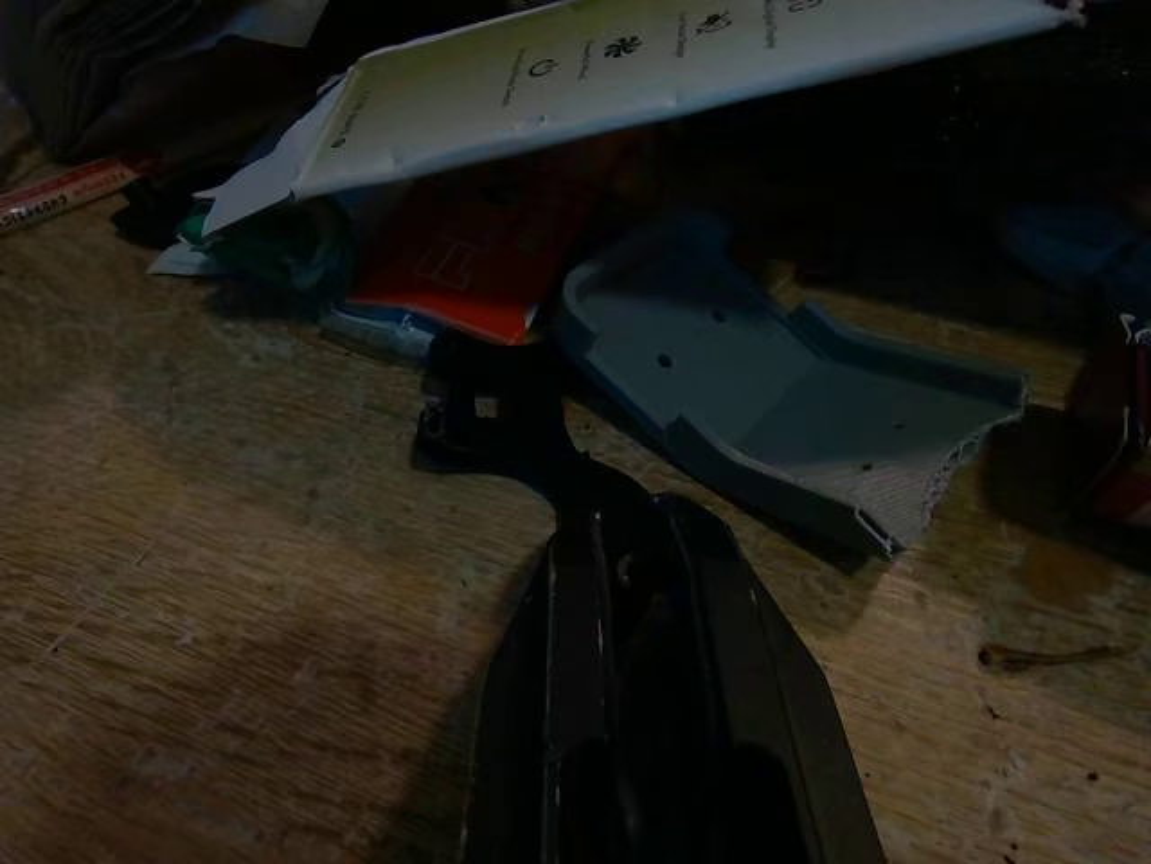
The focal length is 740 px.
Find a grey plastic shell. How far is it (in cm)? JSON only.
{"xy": [794, 396], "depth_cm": 14.3}
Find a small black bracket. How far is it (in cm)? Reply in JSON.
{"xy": [472, 400], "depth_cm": 14.5}
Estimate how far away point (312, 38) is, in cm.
17.4
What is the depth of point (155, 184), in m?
0.20
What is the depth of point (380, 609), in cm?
11.8
